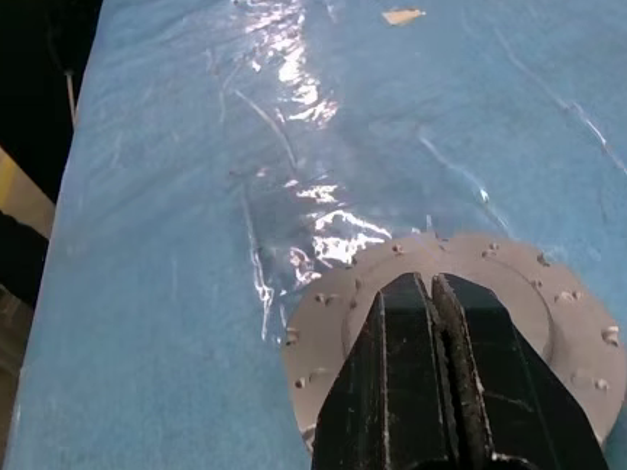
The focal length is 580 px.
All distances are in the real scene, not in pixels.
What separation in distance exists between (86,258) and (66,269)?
0.014 meters

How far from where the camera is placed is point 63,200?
1.327ft

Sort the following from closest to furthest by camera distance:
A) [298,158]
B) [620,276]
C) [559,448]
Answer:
[559,448] → [620,276] → [298,158]

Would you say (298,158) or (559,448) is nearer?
(559,448)

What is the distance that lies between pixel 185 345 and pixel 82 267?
0.367 feet

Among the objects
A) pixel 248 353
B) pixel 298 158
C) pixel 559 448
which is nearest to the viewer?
pixel 559 448

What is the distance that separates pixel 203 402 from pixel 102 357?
70 mm

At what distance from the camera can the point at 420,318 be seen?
0.076m

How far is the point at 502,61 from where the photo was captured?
334mm

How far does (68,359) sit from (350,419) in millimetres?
255

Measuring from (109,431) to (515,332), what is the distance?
214 millimetres

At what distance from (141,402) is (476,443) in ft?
0.700

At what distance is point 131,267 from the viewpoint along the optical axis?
1.051ft

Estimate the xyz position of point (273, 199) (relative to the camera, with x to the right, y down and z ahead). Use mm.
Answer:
(-21, -19, 317)

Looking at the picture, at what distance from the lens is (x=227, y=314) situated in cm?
26.6

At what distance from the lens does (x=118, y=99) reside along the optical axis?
19.65 inches

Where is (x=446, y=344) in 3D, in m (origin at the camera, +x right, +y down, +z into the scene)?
(0.018, 0.015, 0.076)

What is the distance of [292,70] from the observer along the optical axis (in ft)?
1.387

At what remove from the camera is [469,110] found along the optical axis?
1.020 feet

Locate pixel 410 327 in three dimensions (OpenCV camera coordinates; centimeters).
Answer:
(1.3, 1.2, 7.4)

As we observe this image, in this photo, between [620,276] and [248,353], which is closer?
[620,276]

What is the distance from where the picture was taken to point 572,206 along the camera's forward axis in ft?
0.773

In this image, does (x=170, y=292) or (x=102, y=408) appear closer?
(x=102, y=408)
